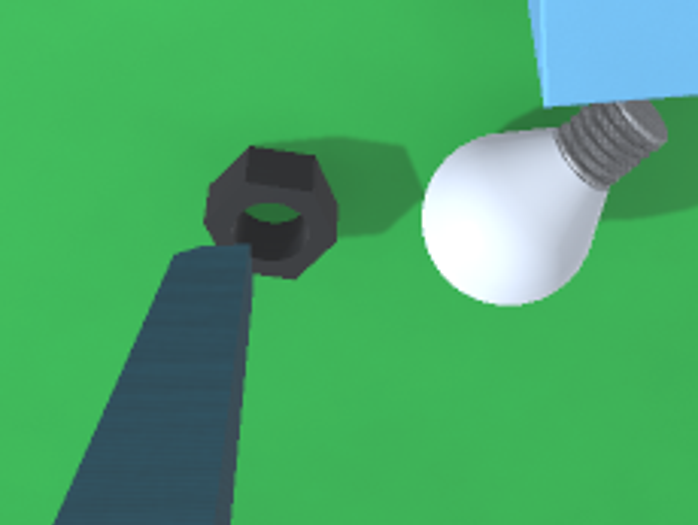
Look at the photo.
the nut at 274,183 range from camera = 0.32 m
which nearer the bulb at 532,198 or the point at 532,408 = the bulb at 532,198
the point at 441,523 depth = 0.42 m
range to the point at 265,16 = 0.31 m
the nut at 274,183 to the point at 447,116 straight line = 0.04 m
